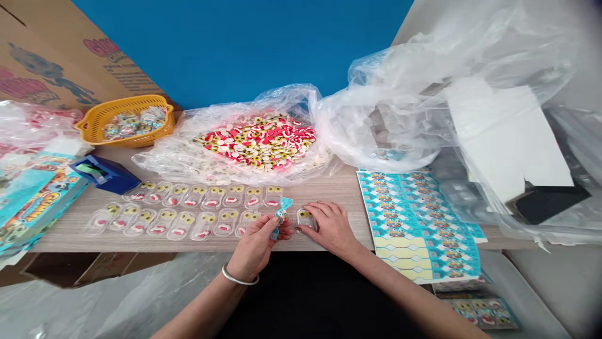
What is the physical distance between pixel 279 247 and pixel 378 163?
1.149ft

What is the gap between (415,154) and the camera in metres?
0.43

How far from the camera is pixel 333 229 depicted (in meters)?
0.29

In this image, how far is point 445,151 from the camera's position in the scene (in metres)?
0.38

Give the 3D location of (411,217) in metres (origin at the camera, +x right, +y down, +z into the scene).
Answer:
(0.289, 0.161, 0.367)

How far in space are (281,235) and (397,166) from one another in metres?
0.35

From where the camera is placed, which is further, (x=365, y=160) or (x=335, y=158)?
(x=335, y=158)

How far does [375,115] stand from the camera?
491mm

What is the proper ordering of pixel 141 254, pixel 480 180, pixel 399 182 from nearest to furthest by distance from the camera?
pixel 480 180 → pixel 399 182 → pixel 141 254

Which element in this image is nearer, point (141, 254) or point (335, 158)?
point (335, 158)

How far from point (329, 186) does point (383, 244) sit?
209 millimetres

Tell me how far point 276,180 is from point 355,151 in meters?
0.22

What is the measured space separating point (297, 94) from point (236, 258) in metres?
0.51

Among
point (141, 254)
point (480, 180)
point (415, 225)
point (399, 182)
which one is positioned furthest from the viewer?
point (141, 254)

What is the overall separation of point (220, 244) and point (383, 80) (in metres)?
0.66

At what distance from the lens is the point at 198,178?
41.7cm

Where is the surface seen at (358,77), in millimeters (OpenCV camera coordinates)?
(159, -315, 378)

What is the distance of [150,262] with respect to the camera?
2.817 feet

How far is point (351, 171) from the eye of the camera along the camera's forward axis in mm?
437

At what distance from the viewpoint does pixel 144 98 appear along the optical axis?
0.48 meters

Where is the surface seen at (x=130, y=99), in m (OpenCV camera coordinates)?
(-0.543, -0.303, 0.477)

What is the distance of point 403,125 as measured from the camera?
40.9 cm

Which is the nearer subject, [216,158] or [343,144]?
[343,144]
